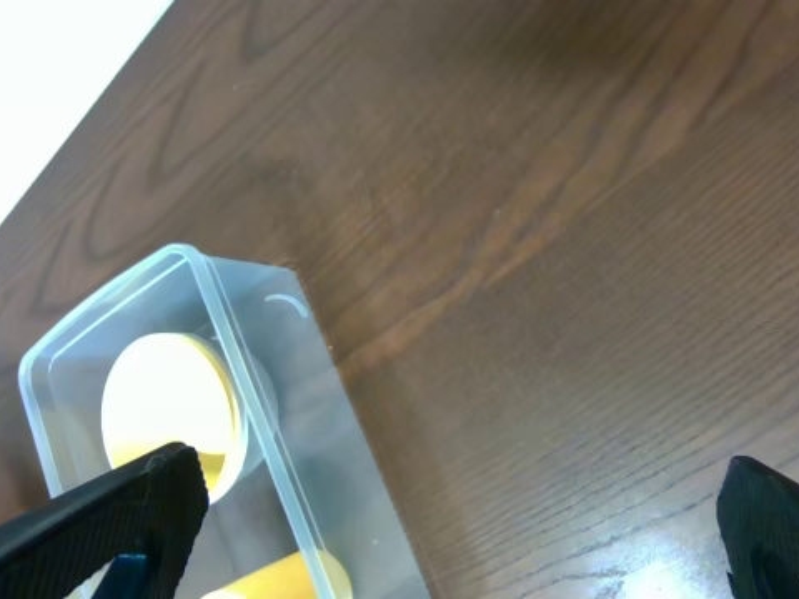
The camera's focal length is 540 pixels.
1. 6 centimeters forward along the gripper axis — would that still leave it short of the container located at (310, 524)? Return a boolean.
true
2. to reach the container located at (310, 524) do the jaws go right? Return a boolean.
false
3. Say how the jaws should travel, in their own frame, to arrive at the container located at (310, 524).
left: 7.6 centimeters; down: 15.2 centimeters; forward: 13.3 centimeters
